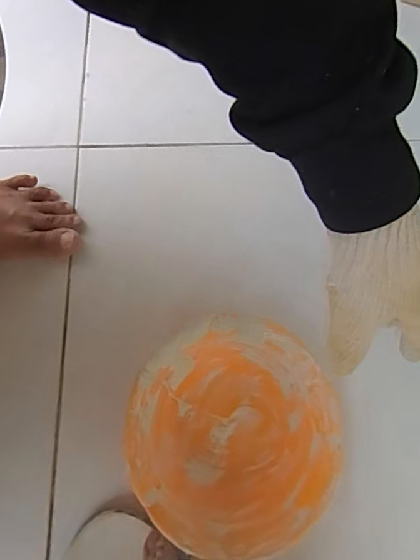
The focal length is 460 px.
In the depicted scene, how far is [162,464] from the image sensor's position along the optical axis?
397 millimetres

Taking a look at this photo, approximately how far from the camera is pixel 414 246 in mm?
247

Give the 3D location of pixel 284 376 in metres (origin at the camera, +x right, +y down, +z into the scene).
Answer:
(0.065, 0.079, 0.426)

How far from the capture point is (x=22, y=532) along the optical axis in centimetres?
60.9

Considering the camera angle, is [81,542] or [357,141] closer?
[357,141]

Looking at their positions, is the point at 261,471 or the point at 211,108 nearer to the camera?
the point at 261,471

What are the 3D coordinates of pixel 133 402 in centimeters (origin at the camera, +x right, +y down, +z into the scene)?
(-6.1, 9.1, 38.9)

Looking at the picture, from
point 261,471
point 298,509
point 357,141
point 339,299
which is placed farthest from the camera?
point 261,471

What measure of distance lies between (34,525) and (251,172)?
498 millimetres

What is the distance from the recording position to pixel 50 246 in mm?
458

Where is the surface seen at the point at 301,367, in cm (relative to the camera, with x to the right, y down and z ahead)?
(7.6, 6.8, 40.7)

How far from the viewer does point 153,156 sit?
566mm

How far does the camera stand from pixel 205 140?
1.738 ft

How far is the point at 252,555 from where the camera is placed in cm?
36.6

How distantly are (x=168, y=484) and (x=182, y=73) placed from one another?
1.348 feet

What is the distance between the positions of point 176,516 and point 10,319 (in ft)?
1.305

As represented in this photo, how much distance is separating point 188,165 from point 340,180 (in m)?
0.351

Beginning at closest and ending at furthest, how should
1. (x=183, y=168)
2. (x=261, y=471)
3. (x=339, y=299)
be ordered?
1. (x=339, y=299)
2. (x=261, y=471)
3. (x=183, y=168)

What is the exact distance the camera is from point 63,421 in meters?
0.447

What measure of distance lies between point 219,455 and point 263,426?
0.145ft

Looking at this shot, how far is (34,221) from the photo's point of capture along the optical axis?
1.507 feet

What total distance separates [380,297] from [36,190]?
37.0 centimetres

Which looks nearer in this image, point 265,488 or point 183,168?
point 265,488
